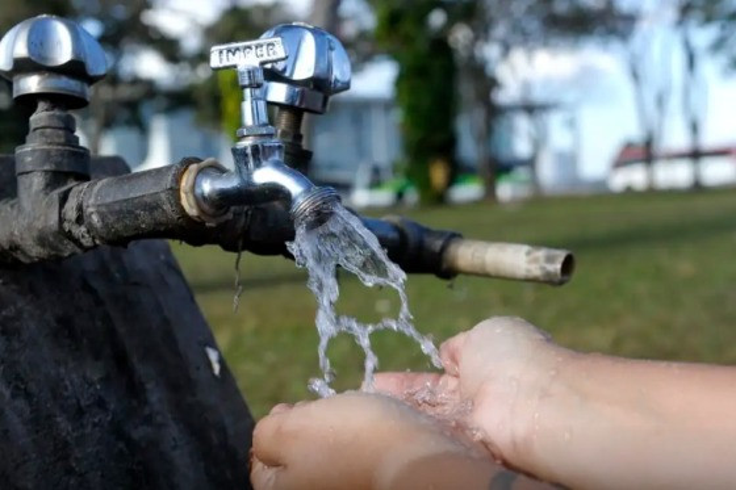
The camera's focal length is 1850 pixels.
Do you know how wide the faucet spout is? A rough figure will do. Use a full sentence. -> The breadth of the faucet spout is about 2 centimetres.
